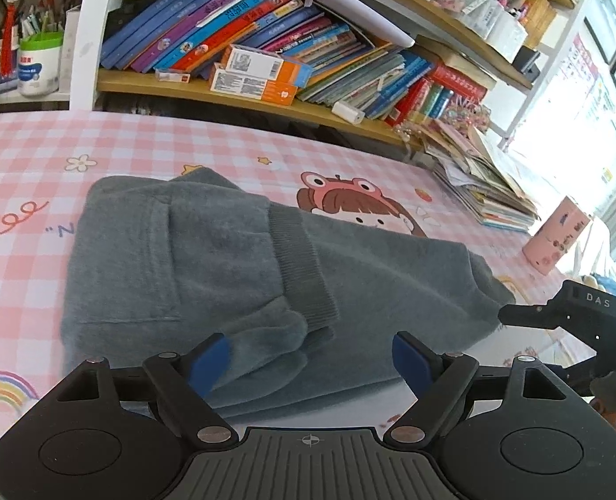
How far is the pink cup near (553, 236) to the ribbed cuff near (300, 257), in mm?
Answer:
roughly 588 millimetres
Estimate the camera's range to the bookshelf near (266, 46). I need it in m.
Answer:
roughly 0.488 metres
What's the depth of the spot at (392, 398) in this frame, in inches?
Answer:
roughly 9.1 inches
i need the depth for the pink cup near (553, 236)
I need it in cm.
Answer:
roughly 52.9 centimetres
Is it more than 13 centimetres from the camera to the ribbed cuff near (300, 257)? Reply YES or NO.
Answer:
YES
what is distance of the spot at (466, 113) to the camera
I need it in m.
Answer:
roughly 0.685 metres
